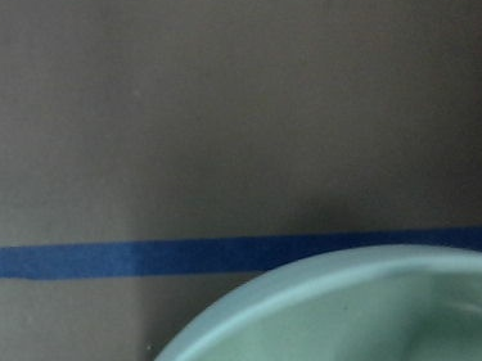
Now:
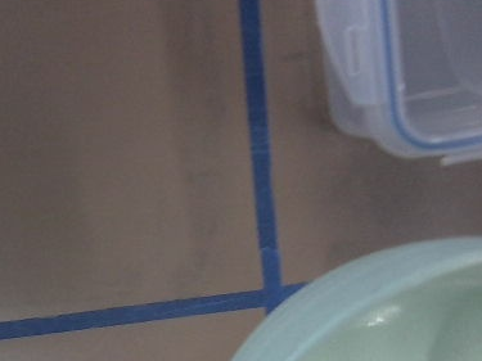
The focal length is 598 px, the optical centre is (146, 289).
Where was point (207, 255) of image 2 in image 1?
out of view
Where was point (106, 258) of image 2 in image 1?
out of view
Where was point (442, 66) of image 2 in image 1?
out of view
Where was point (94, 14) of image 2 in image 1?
out of view
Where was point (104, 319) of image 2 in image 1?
out of view
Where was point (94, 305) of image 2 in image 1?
out of view
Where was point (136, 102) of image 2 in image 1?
out of view
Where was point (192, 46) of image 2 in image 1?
out of view
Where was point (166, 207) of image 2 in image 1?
out of view
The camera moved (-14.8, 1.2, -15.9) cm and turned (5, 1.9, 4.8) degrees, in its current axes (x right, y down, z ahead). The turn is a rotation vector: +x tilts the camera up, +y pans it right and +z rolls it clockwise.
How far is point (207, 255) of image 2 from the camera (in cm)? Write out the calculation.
Match in image 1: out of view, so can't triangulate
Estimated depth ≈ 31.4 cm
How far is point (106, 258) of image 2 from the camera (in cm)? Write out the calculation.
Match in image 1: out of view, so can't triangulate
Estimated depth ≈ 31.2 cm
